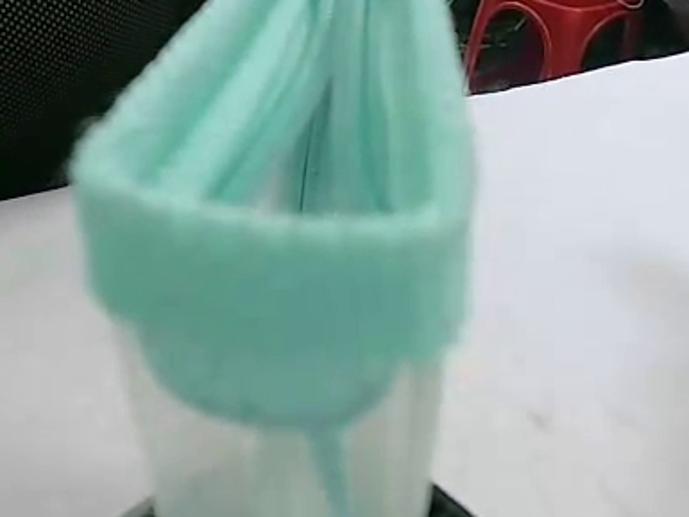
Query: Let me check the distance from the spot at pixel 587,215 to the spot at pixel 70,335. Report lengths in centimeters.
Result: 25.7
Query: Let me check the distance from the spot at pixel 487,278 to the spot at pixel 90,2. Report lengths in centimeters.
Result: 27.0
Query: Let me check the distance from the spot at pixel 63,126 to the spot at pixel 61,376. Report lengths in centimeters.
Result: 22.2
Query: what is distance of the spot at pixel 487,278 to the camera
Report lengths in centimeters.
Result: 37.7
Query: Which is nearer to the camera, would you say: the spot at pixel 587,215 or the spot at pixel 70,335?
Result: spot at pixel 70,335
